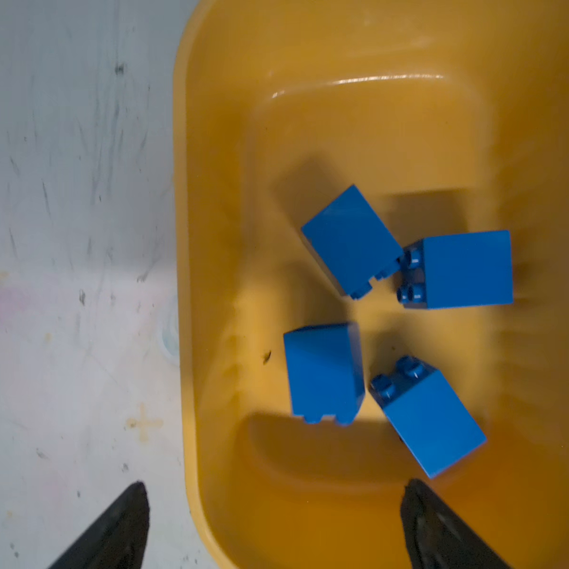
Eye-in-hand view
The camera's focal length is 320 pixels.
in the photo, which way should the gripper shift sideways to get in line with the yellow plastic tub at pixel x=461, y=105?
right

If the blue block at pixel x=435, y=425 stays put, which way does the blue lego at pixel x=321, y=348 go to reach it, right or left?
right

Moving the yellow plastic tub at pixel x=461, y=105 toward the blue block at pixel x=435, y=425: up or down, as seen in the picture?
down

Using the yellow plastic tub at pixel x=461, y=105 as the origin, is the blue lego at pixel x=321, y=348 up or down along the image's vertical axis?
down

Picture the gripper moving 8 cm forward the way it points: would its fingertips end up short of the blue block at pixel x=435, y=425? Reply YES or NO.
NO

